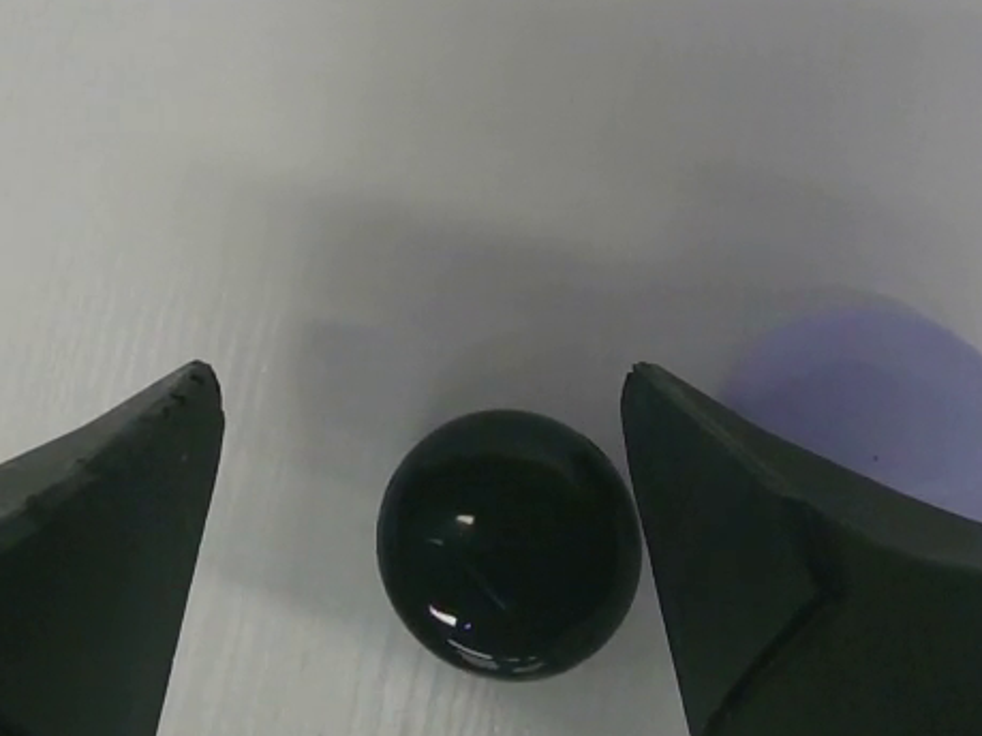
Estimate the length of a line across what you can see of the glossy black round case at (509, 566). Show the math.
Real size ≈ 4.8 cm
Opposite edges: (509, 411), (509, 679)
Size in the image = 679 − 411 = 268 px
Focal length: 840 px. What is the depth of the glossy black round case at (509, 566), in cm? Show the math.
Distance from the camera = focal length × real size ÷ size in the image = 840 × 4.8 ÷ 268 = 15.0 cm
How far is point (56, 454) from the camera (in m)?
0.099
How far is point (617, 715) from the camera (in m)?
0.161
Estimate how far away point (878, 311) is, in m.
0.145
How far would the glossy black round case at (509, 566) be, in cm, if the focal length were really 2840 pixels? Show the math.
Distance from the camera = focal length × real size ÷ size in the image = 2840 × 4.8 ÷ 268 = 50.9 cm
